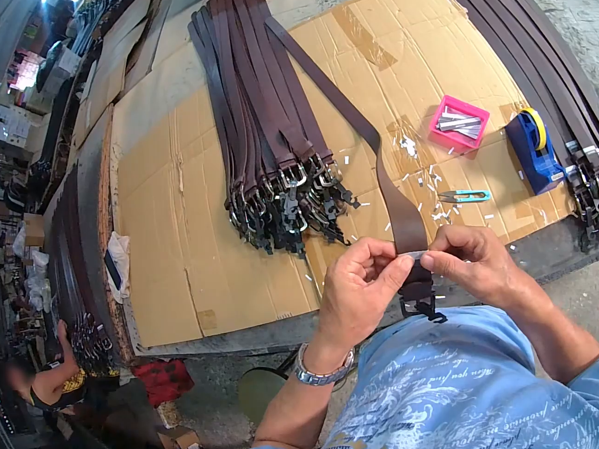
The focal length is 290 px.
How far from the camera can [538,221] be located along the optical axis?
0.404m

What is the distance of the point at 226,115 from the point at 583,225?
0.916 meters

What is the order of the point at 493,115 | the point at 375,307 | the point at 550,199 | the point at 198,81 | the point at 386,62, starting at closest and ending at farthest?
the point at 375,307, the point at 550,199, the point at 493,115, the point at 386,62, the point at 198,81

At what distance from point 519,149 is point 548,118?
0.123 meters

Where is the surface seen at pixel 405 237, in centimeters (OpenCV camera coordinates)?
(10.6, 1.4, 27.2)

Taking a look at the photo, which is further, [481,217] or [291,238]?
[291,238]

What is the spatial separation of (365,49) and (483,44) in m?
0.294

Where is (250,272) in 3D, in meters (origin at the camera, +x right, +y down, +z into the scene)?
(-0.123, 0.115, 0.691)

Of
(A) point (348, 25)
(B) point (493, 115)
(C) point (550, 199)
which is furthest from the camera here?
(A) point (348, 25)

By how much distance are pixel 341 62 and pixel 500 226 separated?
0.536m

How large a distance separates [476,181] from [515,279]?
326mm

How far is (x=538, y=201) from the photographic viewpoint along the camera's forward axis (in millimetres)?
406

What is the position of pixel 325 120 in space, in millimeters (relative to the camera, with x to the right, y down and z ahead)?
(53, -238, 624)

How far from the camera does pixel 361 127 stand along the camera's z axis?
1.913 ft

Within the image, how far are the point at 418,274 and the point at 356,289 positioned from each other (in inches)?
2.75

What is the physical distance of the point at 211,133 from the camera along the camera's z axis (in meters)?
0.790

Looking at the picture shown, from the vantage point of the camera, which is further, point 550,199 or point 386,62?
point 386,62

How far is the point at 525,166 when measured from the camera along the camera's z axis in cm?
41.0

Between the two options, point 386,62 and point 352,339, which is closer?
point 352,339

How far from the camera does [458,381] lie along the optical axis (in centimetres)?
24.2

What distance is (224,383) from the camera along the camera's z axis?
160.3cm

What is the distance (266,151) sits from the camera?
63.6 cm

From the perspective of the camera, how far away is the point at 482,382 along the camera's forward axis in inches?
8.78
